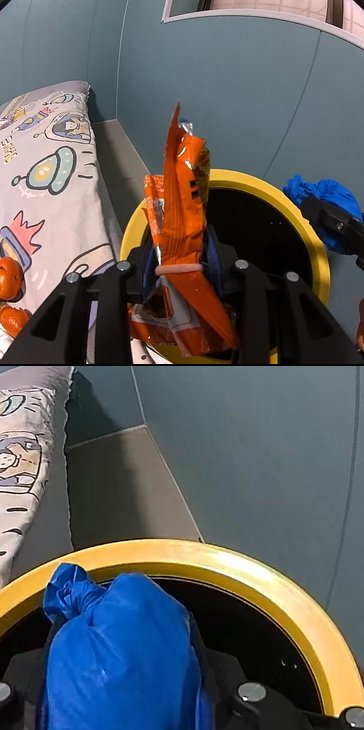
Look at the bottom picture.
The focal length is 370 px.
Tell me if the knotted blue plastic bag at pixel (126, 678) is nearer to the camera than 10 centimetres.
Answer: yep
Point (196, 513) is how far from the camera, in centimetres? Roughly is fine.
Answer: 109 centimetres
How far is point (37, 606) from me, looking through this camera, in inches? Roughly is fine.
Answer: 10 inches
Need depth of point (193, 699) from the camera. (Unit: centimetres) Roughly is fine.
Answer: 9 centimetres
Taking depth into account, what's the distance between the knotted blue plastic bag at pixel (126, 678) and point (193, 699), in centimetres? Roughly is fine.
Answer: 2 centimetres
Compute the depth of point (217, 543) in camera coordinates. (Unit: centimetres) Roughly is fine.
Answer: 92 centimetres
